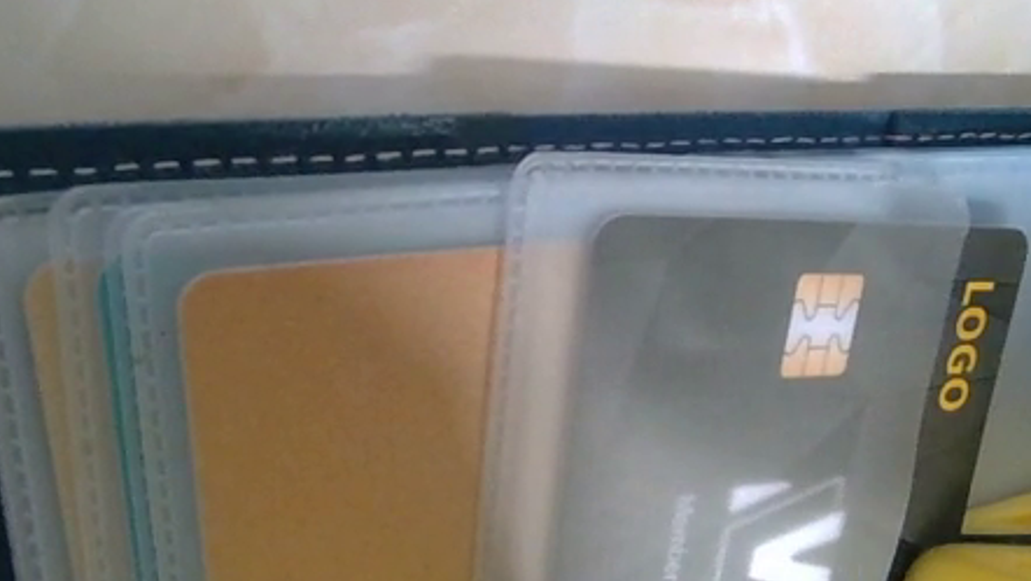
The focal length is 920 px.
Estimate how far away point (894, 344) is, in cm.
9.9
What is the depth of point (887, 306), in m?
0.097
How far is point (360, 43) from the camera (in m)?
0.079
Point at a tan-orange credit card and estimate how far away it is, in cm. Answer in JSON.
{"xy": [332, 372], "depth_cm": 7.9}
